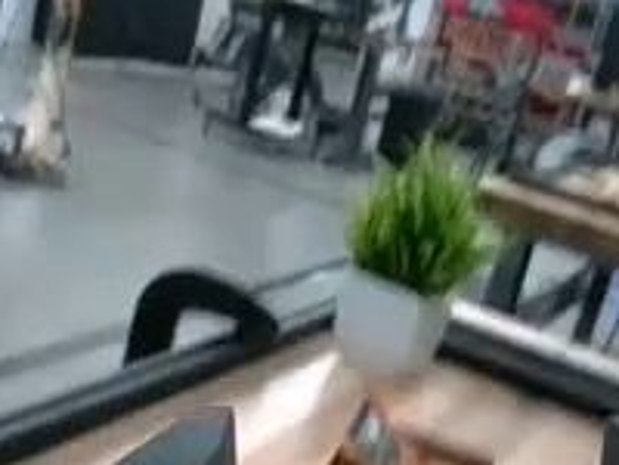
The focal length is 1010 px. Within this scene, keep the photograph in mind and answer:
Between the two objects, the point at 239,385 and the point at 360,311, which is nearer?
the point at 239,385

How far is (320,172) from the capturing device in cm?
514.0

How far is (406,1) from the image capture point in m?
4.604

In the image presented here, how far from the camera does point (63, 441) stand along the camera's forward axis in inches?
19.46

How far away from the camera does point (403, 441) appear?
17.34 inches

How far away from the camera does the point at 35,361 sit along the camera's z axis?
8.396ft

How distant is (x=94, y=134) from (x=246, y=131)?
29.86 inches

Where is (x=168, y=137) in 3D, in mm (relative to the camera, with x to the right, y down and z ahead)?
(-726, -484, 5292)

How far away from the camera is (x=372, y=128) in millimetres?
4753

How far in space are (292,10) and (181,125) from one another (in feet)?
3.167

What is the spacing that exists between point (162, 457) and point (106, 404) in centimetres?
45.8

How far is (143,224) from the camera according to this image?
397.0 cm

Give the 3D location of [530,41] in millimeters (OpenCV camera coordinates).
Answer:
(916, -782, 4155)

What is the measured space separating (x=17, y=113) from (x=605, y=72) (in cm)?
246.2

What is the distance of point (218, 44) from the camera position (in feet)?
16.049

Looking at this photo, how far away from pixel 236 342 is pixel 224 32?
4.354 metres

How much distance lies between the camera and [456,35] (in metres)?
4.310

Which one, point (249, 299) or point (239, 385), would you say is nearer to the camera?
point (239, 385)

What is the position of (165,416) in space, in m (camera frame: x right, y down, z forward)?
(-0.078, 0.101, 0.545)

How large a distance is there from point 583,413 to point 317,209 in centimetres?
405.4
